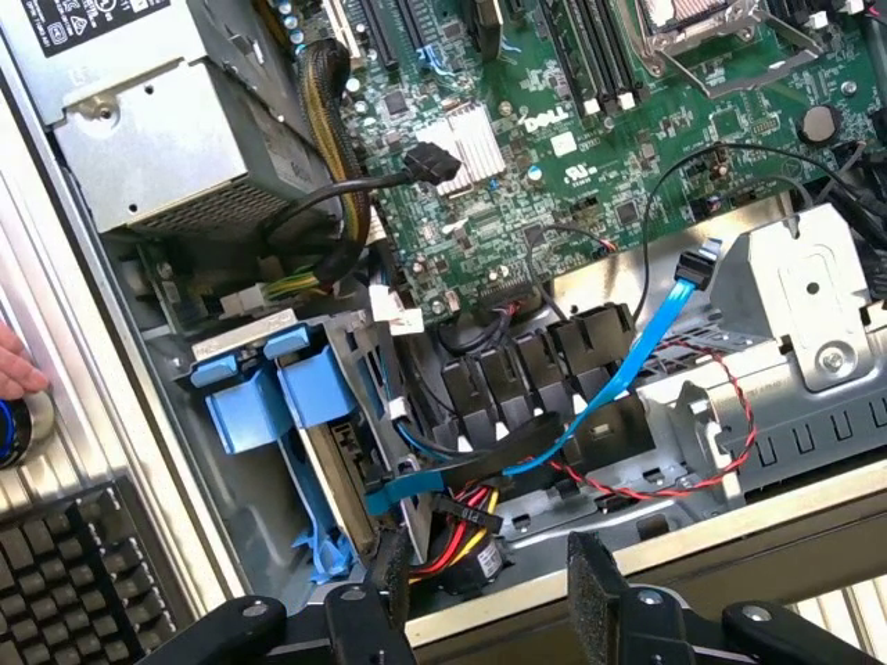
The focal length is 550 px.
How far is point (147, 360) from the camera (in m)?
0.210
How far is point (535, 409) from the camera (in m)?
0.278
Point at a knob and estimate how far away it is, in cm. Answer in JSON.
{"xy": [25, 419], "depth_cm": 37.1}
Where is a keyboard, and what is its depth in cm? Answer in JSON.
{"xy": [90, 596], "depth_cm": 36.5}
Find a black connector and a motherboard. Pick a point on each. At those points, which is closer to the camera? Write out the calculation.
Black connector: pixel (430, 162), depth ≈ 27.4 cm
Motherboard: pixel (564, 118), depth ≈ 33.6 cm
Comparison: 27.4 < 33.6
Answer: black connector
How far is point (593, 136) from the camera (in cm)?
33.7
